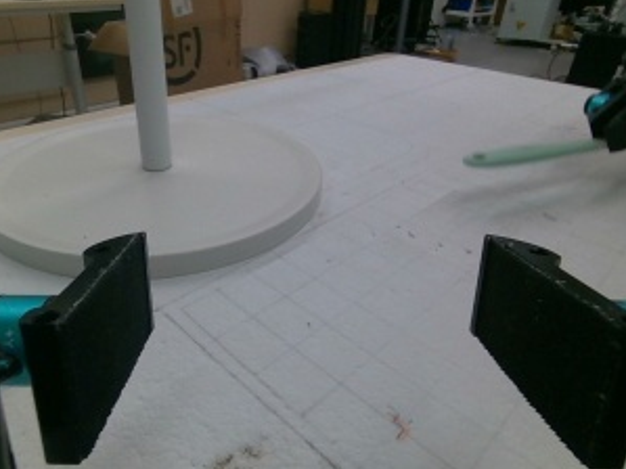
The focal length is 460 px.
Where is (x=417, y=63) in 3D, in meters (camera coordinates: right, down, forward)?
(0.147, -0.243, 0.667)

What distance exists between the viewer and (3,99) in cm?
188.8

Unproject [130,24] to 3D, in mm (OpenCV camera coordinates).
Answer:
(-99, -114, 238)

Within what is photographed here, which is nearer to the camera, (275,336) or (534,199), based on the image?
(275,336)

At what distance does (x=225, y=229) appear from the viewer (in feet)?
0.752

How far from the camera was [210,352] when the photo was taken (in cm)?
17.2

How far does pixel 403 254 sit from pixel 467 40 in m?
4.152

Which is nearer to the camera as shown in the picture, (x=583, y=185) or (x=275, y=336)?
(x=275, y=336)

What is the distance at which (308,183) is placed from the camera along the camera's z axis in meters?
0.280

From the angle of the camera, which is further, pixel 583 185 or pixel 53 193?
pixel 583 185

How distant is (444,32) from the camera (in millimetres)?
3903

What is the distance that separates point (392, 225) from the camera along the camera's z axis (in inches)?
10.45

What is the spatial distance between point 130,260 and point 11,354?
0.097ft

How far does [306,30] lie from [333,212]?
2.763m

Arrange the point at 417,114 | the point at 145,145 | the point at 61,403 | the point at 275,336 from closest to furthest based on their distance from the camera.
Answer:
the point at 61,403 → the point at 275,336 → the point at 145,145 → the point at 417,114

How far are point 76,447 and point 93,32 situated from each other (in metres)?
2.306

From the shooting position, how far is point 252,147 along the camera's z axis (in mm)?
325

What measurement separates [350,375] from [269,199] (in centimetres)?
12.2

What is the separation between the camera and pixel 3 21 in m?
1.749

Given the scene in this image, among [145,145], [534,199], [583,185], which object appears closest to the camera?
[145,145]

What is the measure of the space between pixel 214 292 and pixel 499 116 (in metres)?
0.372

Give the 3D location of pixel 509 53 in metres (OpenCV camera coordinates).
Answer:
(1.434, -1.331, 3.493)

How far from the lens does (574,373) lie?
0.079m
